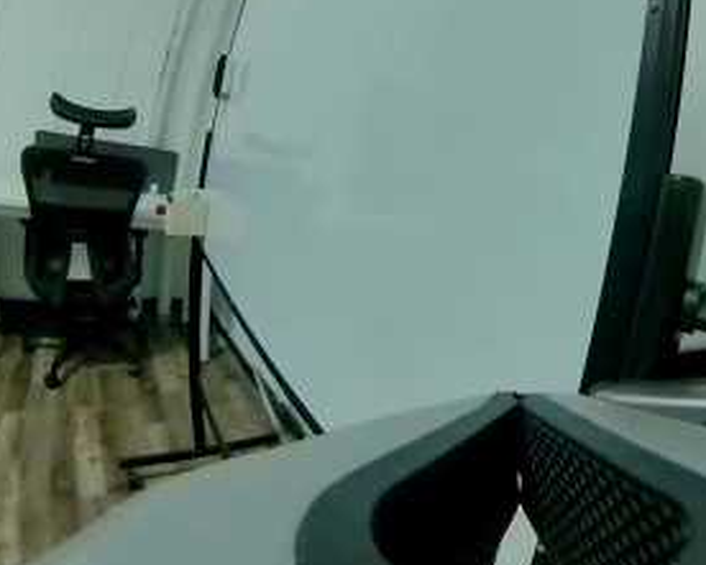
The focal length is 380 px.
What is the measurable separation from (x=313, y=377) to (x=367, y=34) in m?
0.429

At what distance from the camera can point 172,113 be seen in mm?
2317

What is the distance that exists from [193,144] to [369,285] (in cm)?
241.3

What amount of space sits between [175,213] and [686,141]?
4.018 ft

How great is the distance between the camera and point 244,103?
0.847 metres

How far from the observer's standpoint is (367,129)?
0.408 metres

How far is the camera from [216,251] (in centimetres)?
98.0

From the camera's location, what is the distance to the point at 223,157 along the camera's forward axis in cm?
96.1

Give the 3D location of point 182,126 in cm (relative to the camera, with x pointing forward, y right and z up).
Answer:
(236.9, -108.7, 88.9)

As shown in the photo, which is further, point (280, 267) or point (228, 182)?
point (228, 182)

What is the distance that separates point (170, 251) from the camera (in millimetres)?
2558

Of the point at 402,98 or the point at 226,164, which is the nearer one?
the point at 402,98

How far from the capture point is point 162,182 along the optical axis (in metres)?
2.051

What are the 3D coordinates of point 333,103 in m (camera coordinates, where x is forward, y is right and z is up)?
(0.479, -0.035, 0.223)

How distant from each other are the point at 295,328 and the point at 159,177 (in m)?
1.793

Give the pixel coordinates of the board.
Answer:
[441, 149]

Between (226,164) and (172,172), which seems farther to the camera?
(172,172)

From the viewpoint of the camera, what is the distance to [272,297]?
645mm
